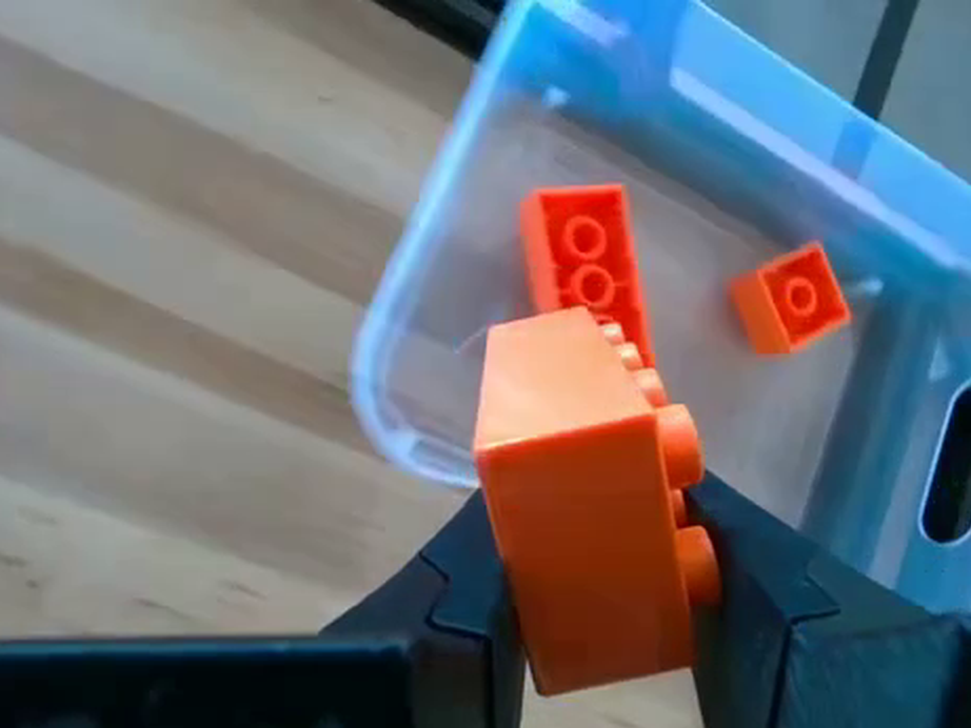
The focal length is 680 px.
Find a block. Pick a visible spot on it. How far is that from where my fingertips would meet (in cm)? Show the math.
Where the fingertips would meet: at (598, 497), depth ≈ 10.9 cm
Block: at (573, 217), depth ≈ 22.4 cm
Ahead = object depth − fingertip depth = 22.4 − 10.9 = 11.5 cm
Right of the fingertips ≈ 0.3 cm
Down from the fingertips ≈ -7.2 cm
Straight-line distance = √(ahead² + right² + down²) = √(11.5² + 0.3² + (-7.2)²) = 13.6 cm
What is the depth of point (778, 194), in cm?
25.4
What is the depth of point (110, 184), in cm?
20.5
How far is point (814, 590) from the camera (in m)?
0.07
